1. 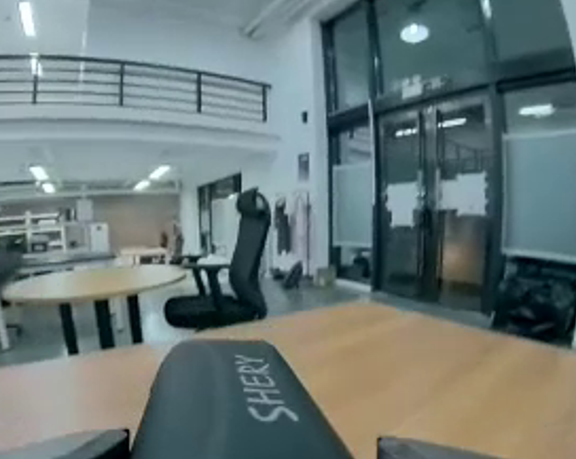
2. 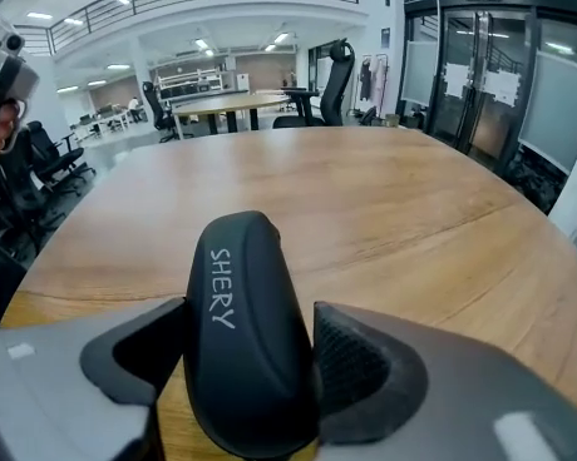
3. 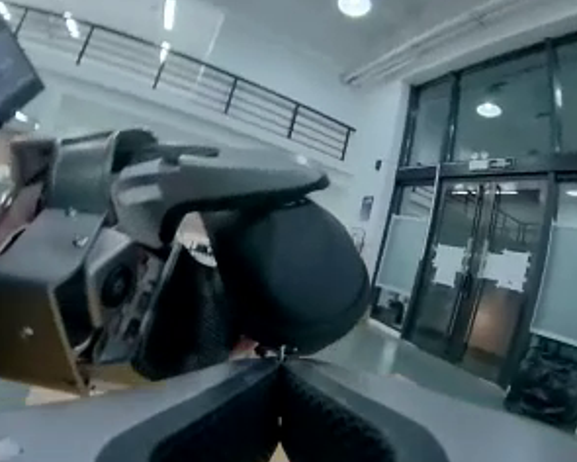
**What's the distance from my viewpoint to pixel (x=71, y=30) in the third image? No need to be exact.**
3.5 m.

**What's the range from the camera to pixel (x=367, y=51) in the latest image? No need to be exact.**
5.1 m.

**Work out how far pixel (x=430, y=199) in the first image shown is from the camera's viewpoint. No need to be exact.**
3.6 m.

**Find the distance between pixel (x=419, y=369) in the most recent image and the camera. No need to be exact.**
2.9 m.

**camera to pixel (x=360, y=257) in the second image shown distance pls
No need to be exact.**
0.2 m.

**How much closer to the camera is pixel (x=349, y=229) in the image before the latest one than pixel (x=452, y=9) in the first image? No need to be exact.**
3.1 m.

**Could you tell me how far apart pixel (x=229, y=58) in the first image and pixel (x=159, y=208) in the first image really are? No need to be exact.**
3.0 m.

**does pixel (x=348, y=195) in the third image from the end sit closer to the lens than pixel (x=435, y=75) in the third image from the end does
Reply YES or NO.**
NO.

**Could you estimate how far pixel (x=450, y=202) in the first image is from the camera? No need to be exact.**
3.4 m.

